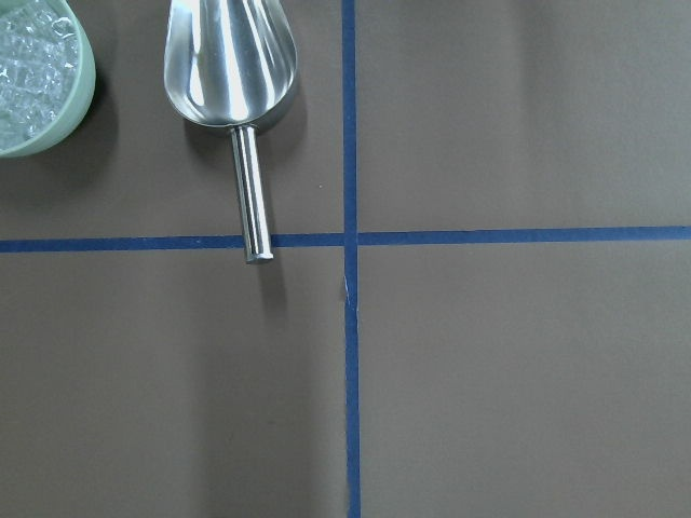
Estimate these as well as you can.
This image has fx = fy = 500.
**What's the range from the camera to the spot at [285, 467], in cm? Roughly is fine.**
38

**What's the range from the camera to the spot at [206, 344], in cm? Roughly is fine.**
38

**What's the range from the camera to the spot at [140, 424], in cm? Roughly is fine.**
38

**What's the range from the camera to the spot at [150, 405], in cm? Roughly is fine.**
38

**What's the range from the camera to the spot at [236, 92], in cm? Roughly is fine.**
37

**What's the range from the camera to the spot at [189, 380], in cm? Roughly is fine.**
38

**Guess how far the spot at [99, 189] is from the lens. Use cm. Roughly is fine.**
40

